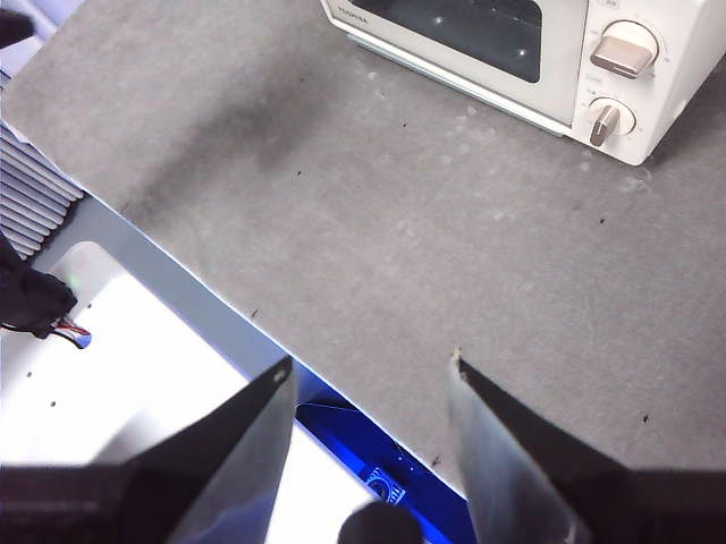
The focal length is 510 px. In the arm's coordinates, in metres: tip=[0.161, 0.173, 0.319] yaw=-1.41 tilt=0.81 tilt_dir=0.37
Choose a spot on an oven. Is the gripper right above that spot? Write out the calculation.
Oven: pixel (566, 68)
Where the gripper would land: (451, 457)
Gap right in the image: about 0.109 m
Gap up in the image: about 0.265 m
Image right, in the arm's axes = (cos(yaw), sin(yaw)) = (cos(-1.41), sin(-1.41)) = (0.160, -0.987)
Image up, in the arm's axes = (-sin(yaw), cos(yaw)) = (0.987, 0.160)
Move = gap right * image right + gap up * image up = 0.109 * (0.160, -0.987) + 0.265 * (0.987, 0.160) = (0.279, -0.065) m
New position = tip + move = (0.161, 0.173) + (0.279, -0.065) = (0.440, 0.108) m
Distance to move = sqrt(0.279^2 + (-0.065)^2) = 0.286 m
Lined up (within 0.02 m)? 0.286 >= 0.02, so no
